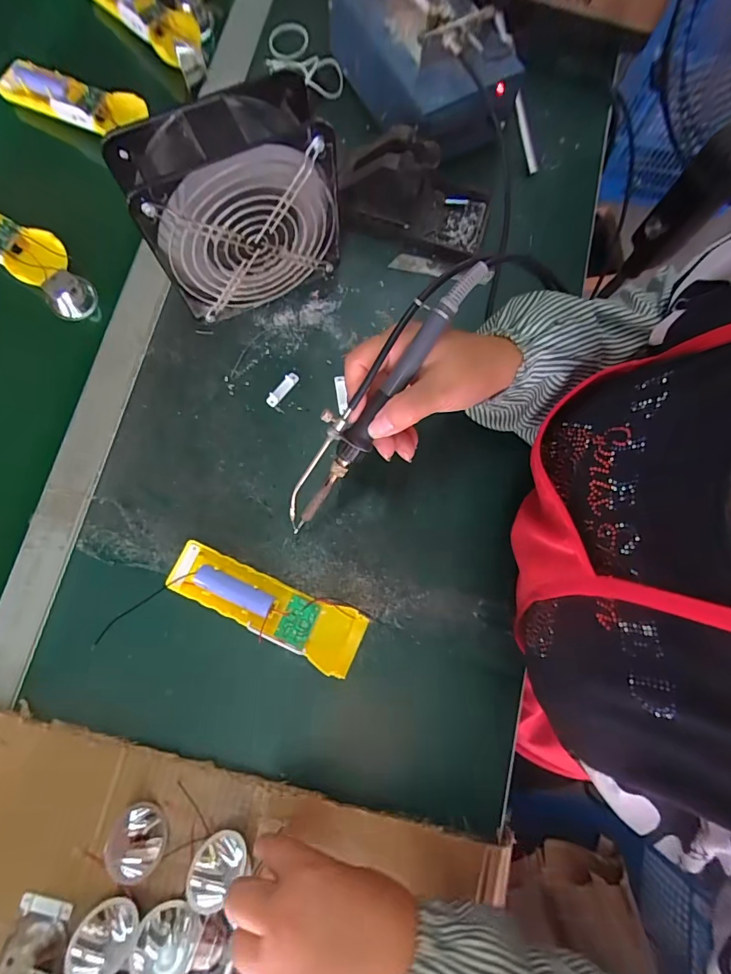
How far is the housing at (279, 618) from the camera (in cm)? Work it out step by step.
Edges: (180, 553), (358, 650)
Real size across the line of sight ≈ 16.5 cm
Apparent size = √((358 - 180)² + (650 - 553)²) = 203 px
Focal length ≈ 440 px
Depth = focal length · real size / apparent size = 440 · 16.5 / 203 = 35.8 cm
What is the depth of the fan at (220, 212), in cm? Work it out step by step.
Edges: (130, 216), (335, 137)
Real size across the line of sight ≈ 17.9 cm
Apparent size = √((335 - 130)² + (216 - 137)²) = 220 px
Depth = focal length · real size / apparent size = 440 · 17.9 / 220 = 35.8 cm
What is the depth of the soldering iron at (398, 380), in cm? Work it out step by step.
Edges: (488, 271), (289, 513)
Real size across the line of sight ≈ 20.7 cm
Apparent size = √((488 - 289)² + (513 - 271)²) = 313 px
Depth = focal length · real size / apparent size = 440 · 20.7 / 313 = 29.1 cm
